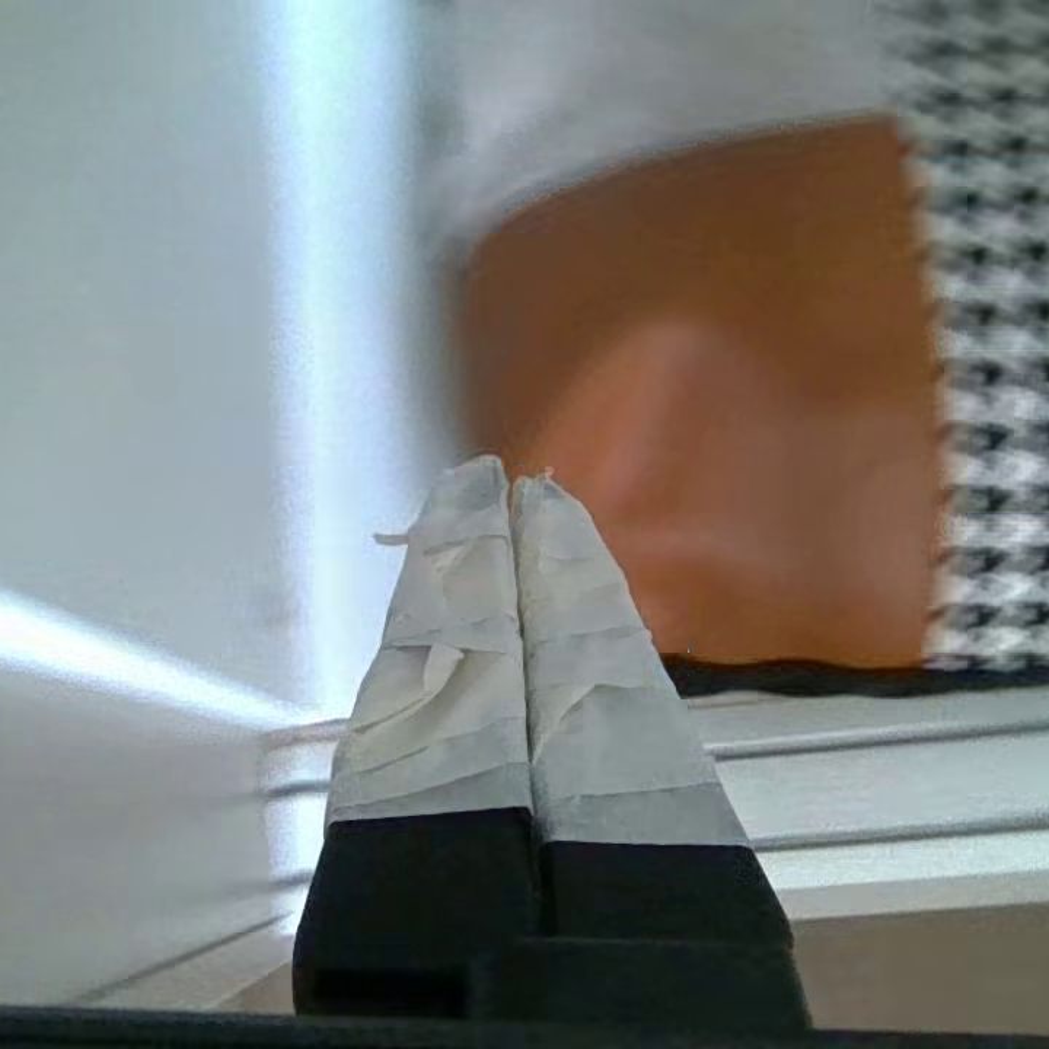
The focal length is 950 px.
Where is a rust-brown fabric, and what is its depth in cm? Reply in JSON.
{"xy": [695, 318], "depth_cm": 34.1}
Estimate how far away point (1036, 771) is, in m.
0.408
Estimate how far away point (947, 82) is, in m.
0.361
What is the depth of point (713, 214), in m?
0.361
